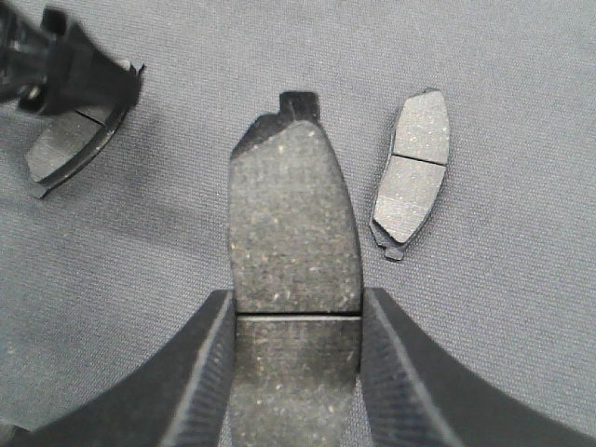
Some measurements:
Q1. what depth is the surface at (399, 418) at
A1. Around 85mm.

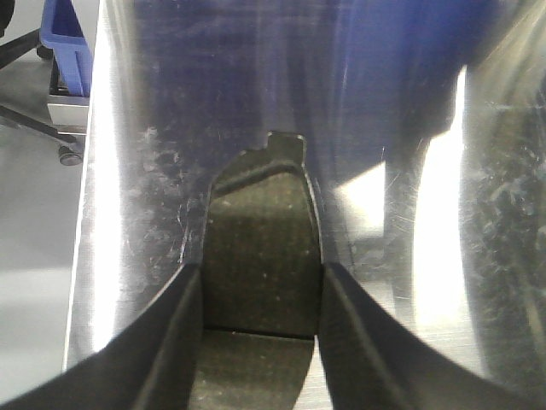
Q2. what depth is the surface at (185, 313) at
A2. Around 88mm.

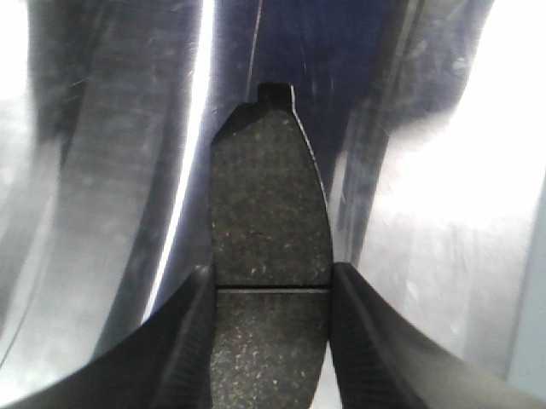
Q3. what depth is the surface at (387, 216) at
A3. Around 220mm.

